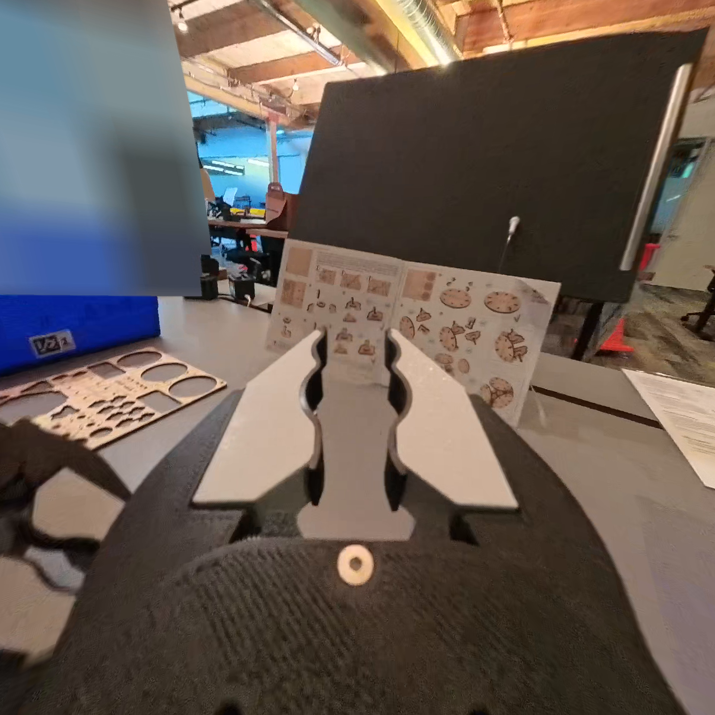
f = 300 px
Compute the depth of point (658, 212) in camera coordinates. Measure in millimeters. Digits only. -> 4860
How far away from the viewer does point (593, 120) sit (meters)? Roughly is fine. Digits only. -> 0.34
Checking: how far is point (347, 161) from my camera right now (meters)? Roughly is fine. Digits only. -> 0.46
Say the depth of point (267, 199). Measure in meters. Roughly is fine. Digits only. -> 2.30
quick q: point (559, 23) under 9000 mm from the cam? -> Yes
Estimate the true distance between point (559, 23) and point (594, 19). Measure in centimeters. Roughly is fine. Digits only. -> 36
